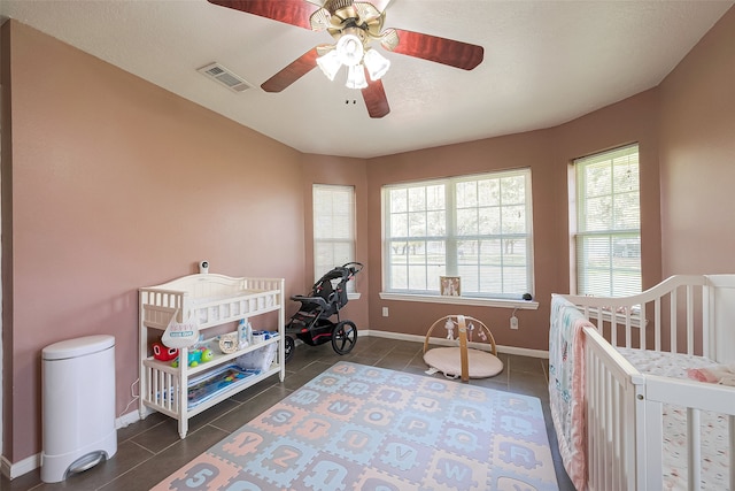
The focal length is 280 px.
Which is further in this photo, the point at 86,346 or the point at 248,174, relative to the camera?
the point at 248,174

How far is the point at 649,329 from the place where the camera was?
2350mm

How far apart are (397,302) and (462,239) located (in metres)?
1.18

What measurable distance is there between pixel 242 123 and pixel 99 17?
4.37ft

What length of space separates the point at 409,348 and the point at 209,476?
231 centimetres

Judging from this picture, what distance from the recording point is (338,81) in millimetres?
2115

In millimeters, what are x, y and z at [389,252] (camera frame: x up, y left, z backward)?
(-97, -315, -3887)

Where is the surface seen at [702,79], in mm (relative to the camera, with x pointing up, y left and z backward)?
(1027, -2078, -1718)

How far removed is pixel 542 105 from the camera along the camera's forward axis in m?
2.52

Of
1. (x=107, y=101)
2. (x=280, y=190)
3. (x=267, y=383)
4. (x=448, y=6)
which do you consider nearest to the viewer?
(x=448, y=6)

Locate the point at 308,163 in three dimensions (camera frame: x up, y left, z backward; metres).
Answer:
(1.09, 0.79, -3.71)

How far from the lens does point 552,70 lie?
2012 mm

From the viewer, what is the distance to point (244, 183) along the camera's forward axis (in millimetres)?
2883

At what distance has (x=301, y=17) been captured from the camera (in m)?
1.18

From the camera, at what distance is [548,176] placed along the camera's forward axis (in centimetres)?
302

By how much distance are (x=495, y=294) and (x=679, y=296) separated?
1517 mm

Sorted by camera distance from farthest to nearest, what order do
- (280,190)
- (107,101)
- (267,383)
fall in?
(280,190) > (267,383) > (107,101)

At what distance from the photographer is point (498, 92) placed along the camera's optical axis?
2297mm

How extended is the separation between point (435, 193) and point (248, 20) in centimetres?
269

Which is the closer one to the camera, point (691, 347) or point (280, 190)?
point (691, 347)

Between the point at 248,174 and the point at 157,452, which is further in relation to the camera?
the point at 248,174

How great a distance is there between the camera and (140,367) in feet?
6.66

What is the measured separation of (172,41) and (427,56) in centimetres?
159
